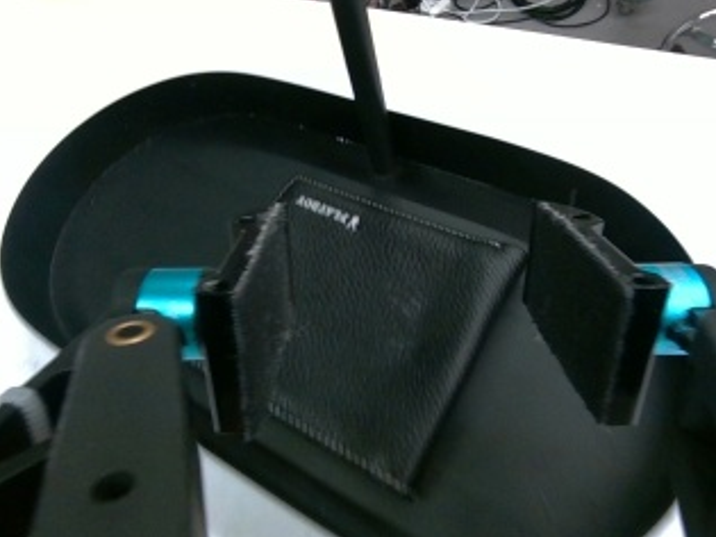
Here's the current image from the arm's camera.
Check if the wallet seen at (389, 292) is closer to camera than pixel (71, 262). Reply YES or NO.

YES

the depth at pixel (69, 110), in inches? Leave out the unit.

12.3

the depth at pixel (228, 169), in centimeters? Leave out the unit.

25.4

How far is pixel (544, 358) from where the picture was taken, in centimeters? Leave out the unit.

17.7

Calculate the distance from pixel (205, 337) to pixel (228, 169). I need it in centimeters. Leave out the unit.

19.0

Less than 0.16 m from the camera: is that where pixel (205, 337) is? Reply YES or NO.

YES

